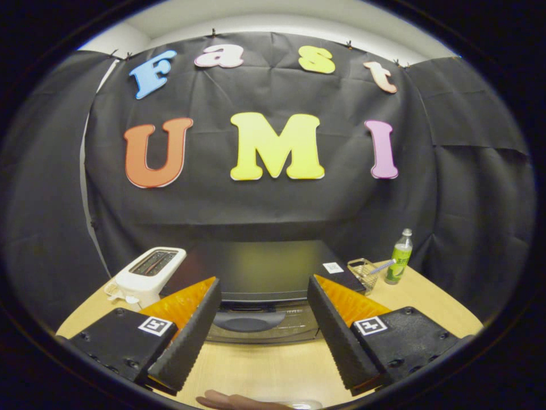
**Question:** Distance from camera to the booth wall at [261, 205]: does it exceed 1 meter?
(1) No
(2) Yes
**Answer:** 1

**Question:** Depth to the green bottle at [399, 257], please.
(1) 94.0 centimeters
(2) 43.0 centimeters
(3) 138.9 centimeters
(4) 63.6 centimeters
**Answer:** 2

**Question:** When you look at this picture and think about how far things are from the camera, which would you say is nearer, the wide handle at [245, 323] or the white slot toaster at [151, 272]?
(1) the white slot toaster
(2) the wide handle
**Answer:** 2

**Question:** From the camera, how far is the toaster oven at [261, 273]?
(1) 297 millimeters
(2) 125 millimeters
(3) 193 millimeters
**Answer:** 1

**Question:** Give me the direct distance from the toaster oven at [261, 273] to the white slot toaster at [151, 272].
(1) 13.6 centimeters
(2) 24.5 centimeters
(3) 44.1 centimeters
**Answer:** 2

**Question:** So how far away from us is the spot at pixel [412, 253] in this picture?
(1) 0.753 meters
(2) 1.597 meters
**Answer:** 1

